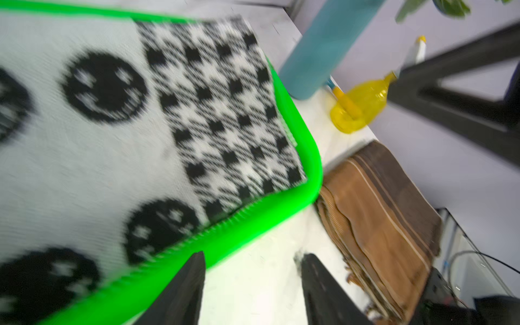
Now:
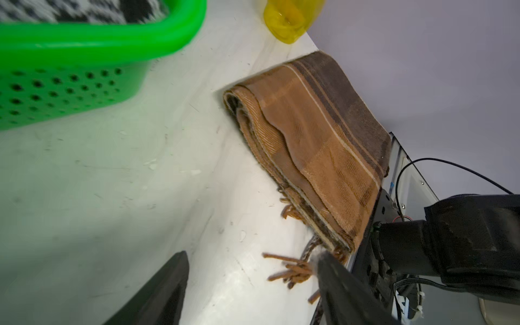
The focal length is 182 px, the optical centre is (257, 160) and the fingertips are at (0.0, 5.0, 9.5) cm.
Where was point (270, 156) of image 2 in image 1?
[338, 234]
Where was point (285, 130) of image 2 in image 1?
[350, 216]
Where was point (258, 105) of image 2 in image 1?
[333, 199]
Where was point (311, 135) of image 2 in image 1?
[369, 219]
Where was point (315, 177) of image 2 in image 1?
[372, 255]
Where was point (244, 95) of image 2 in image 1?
[324, 193]
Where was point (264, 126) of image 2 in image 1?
[336, 214]
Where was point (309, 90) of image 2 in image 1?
[368, 182]
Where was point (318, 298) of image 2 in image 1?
out of view
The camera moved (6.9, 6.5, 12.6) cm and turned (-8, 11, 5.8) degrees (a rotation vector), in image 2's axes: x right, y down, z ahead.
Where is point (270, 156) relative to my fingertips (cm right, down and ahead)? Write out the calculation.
Same point in image 1: (338, 234)
Lens distortion: small, but non-square pixels can throw off triangulation
Depth ~ 21.0 cm
Right of the camera = (x - centre x) * depth / focal length = (270 - 257) * 21.0 / 182 = 1.5 cm
Down from the camera = (y - centre y) * depth / focal length = (156 - 160) * 21.0 / 182 = -0.5 cm
From the fingertips = (right, down, depth) - fingertips = (1.5, -0.5, 21.0) - (0.0, 5.0, 9.5) = (1.5, -5.5, 11.5) cm
Is that point where the fingertips would close? no
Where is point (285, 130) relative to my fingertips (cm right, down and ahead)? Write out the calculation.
Same point in image 1: (350, 216)
Lens distortion: small, but non-square pixels can throw off triangulation
Depth ~ 21.9 cm
Right of the camera ~ 3.4 cm
Down from the camera ~ -3.4 cm
From the fingertips = (right, down, depth) - fingertips = (3.4, -3.4, 21.9) - (0.0, 5.0, 9.5) = (3.4, -8.4, 12.4) cm
Is that point where the fingertips would close? no
